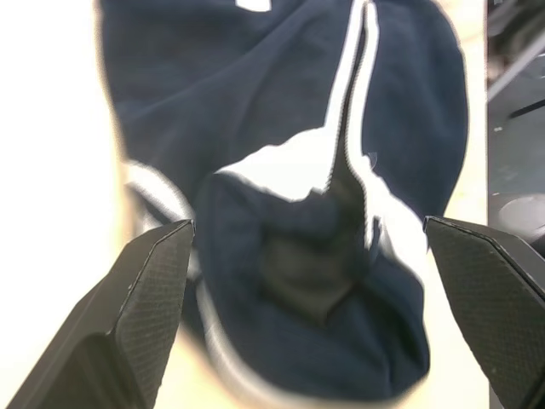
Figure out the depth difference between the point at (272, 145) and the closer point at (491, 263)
Approximately 128 mm.
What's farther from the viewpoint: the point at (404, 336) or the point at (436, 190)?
The point at (436, 190).
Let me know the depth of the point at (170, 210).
Approximately 175 mm.
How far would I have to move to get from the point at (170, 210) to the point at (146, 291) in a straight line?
Approximately 112 mm.
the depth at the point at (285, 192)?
Approximately 185 mm.
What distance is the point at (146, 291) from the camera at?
Approximately 67 mm.
